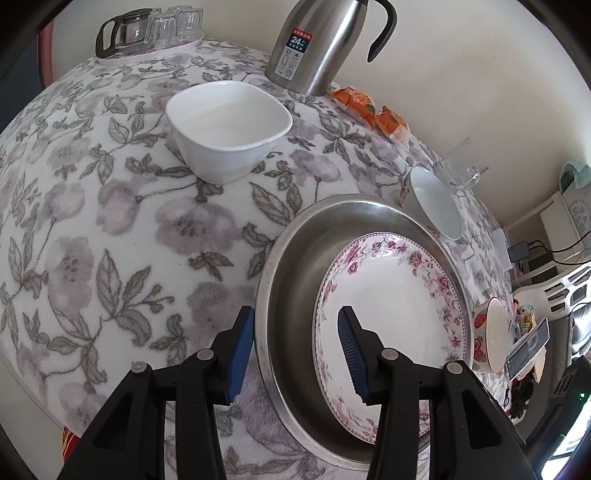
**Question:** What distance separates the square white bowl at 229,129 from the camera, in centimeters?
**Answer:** About 23.4 centimeters.

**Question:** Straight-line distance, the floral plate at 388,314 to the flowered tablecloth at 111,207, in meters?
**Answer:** Best guess: 0.275 meters.

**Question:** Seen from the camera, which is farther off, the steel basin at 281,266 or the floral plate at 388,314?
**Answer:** Probably the floral plate.

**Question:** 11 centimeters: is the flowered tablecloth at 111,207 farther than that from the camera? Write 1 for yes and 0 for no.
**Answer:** 1

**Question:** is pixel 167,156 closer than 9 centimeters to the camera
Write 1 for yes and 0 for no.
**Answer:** 0

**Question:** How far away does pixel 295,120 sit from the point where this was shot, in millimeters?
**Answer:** About 274 millimeters.

